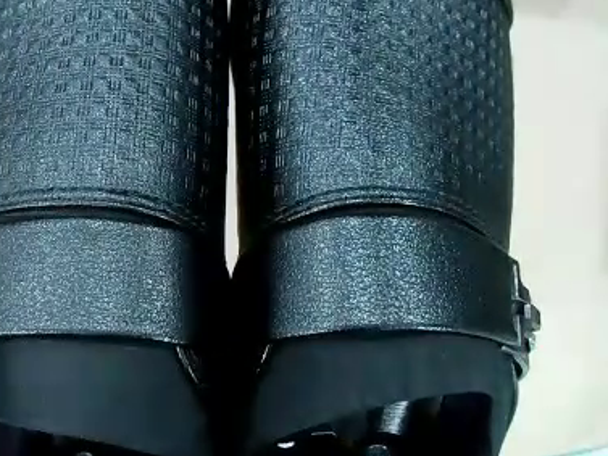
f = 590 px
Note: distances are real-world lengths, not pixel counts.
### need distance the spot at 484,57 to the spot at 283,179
0.06 metres

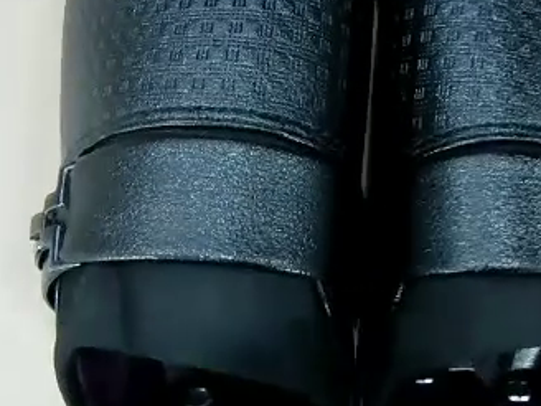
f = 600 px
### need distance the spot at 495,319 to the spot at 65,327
0.08 metres

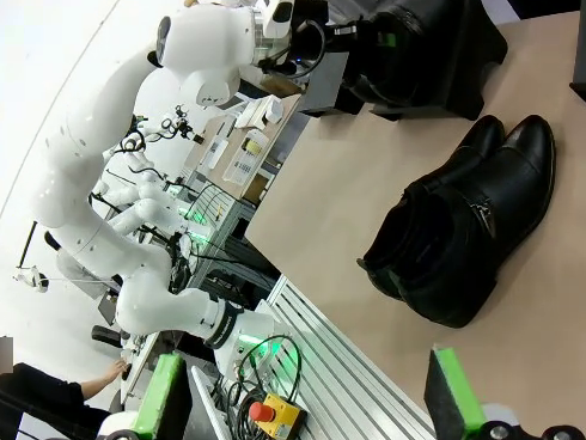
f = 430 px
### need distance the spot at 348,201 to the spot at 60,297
3.54 metres

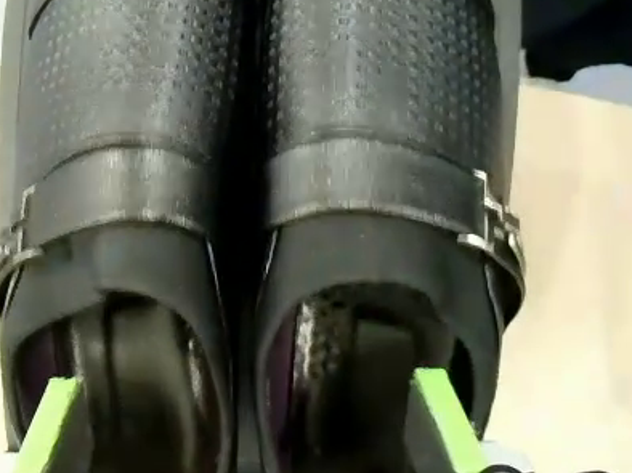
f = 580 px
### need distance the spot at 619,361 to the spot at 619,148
0.13 metres

